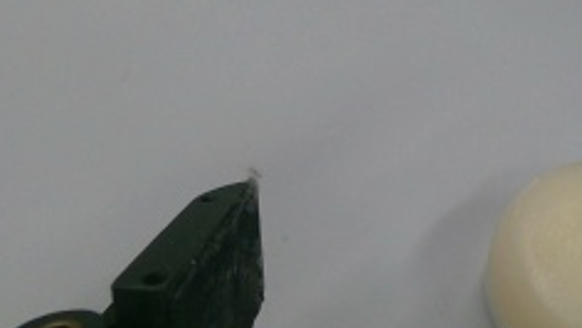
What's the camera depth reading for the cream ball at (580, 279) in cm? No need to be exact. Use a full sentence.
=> The cream ball at (580, 279) lies at roughly 13 cm from the camera.
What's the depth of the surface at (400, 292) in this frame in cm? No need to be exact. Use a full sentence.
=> In camera coordinates, the surface at (400, 292) has a depth of 17 cm.
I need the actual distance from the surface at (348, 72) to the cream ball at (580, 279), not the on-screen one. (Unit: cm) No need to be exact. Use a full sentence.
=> The cream ball at (580, 279) lies at a distance from the surface at (348, 72) of about 14 cm.
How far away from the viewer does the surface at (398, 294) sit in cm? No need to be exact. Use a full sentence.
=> The z-distance from the camera to the surface at (398, 294) is 17 cm.
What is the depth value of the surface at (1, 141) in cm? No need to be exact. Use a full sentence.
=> The z-distance from the camera to the surface at (1, 141) is 23 cm.
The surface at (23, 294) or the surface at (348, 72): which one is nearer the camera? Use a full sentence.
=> Comparing the surface at (23, 294) with the surface at (348, 72), the nearer to the camera is the surface at (23, 294).
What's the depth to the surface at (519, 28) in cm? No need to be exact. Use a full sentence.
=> The z-distance from the camera to the surface at (519, 28) is 25 cm.
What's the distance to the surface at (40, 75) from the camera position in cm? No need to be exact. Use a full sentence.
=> In this image, the depth of the surface at (40, 75) is roughly 26 cm.
